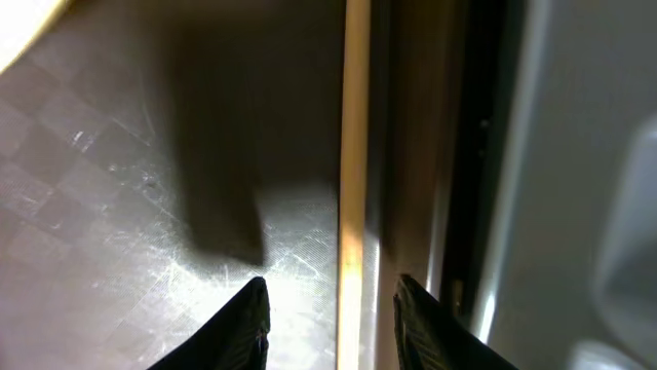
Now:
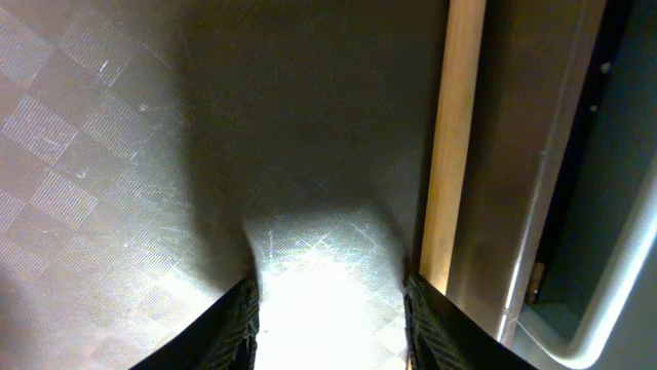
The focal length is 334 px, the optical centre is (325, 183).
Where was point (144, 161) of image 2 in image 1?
[113, 212]
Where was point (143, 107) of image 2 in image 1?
[112, 167]
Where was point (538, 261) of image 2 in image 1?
[452, 278]
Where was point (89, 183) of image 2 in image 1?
[63, 233]
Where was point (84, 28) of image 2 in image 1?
[62, 107]
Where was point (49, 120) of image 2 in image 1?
[28, 181]
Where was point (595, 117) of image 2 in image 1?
[483, 160]
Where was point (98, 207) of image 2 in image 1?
[70, 253]
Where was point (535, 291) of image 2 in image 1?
[457, 303]
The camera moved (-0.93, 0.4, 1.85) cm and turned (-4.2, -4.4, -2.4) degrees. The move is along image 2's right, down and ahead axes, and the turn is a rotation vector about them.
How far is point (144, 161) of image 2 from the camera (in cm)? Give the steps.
In image 1: (113, 212)
Lens distortion: small
With the camera's turn undone = (113, 212) rotated by (4.2, 4.4, 2.4) degrees = (147, 179)
Disparity in y = 179 - 161 = 18 px
Pixels from centre = 179 - 183 = -4 px
Depth = (focal length * move down - pixels from centre * move ahead) / disparity = (334 * 0.4 - (-4) * 1.85) / 18 = (133.6 - (-7.4)) / 18 = 141 / 18 = 7.8 cm
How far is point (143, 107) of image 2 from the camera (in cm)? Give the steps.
In image 1: (112, 167)
Lens distortion: small
With the camera's turn undone = (112, 167) rotated by (4.2, 4.4, 2.4) degrees = (146, 135)
Disparity in y = 135 - 107 = 28 px
Pixels from centre = 135 - 183 = -48 px
Depth = (focal length * move down - pixels from centre * move ahead) / disparity = (334 * 0.4 - (-48) * 1.85) / 28 = (133.6 - (-88.8)) / 28 = 222.4 / 28 = 7.9 cm
